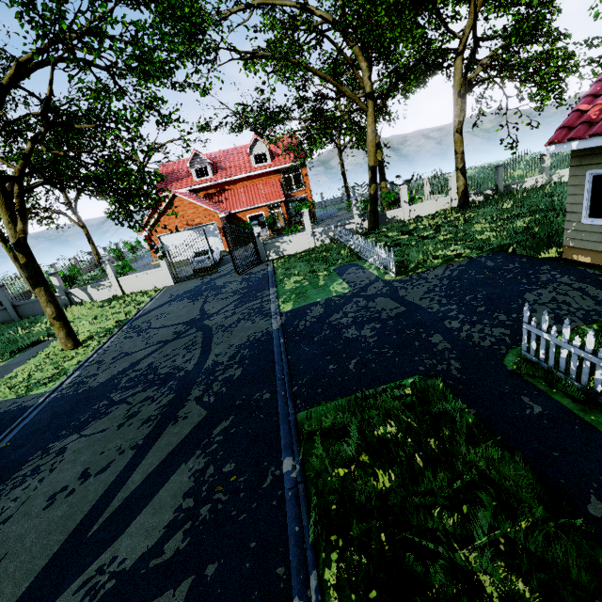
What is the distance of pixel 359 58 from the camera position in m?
16.2

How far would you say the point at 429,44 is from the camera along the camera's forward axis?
17906mm

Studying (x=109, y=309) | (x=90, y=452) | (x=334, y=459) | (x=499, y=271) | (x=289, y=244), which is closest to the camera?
(x=334, y=459)

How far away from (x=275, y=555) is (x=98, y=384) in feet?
25.2

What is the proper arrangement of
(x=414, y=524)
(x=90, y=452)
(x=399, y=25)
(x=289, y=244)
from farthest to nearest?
(x=289, y=244) → (x=399, y=25) → (x=90, y=452) → (x=414, y=524)

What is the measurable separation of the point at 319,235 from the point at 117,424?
1587cm

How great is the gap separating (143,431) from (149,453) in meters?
0.81

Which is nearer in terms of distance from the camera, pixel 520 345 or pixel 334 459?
pixel 334 459

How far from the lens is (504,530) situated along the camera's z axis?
3234 millimetres

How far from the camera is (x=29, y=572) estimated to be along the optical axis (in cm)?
408

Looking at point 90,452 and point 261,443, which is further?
point 90,452

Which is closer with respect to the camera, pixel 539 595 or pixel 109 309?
pixel 539 595

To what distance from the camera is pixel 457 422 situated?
4.61m

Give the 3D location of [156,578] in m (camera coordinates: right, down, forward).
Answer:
(-1.76, 3.39, 3.67)

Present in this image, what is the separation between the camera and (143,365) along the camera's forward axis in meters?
9.31

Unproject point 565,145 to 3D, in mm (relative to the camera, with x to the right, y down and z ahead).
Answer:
(6941, -4081, 7891)

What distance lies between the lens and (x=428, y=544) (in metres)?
3.26

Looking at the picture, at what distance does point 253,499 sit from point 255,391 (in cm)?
258

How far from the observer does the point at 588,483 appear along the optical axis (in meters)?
3.47

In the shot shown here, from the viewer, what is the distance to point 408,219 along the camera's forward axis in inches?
755

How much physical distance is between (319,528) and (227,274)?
1655cm

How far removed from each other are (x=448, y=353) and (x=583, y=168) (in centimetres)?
669

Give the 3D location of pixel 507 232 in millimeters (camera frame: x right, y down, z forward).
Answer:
(8317, -2747, 12125)
